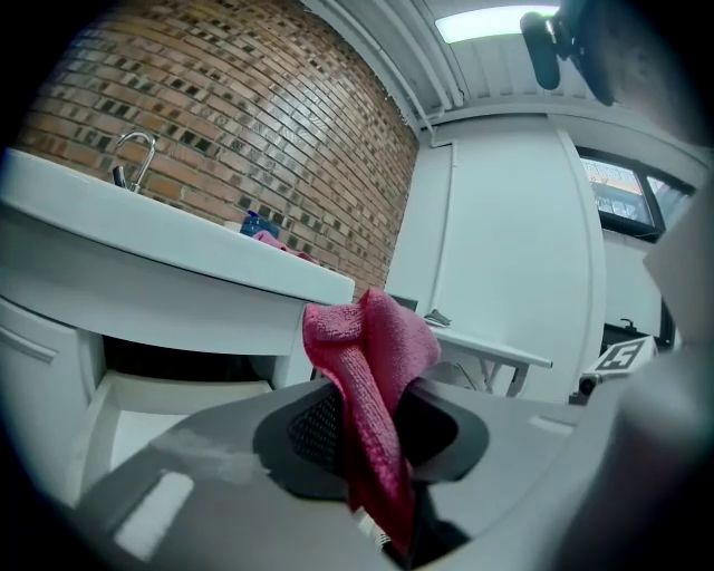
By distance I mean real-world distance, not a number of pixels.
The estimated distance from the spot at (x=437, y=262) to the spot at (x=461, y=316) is 384 mm.
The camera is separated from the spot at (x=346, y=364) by 81 mm.
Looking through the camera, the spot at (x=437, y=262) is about 1067 mm away.
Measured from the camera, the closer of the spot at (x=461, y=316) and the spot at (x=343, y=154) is the spot at (x=343, y=154).
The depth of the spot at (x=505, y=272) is 795 mm.
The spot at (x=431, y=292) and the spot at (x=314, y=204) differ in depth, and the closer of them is the spot at (x=314, y=204).
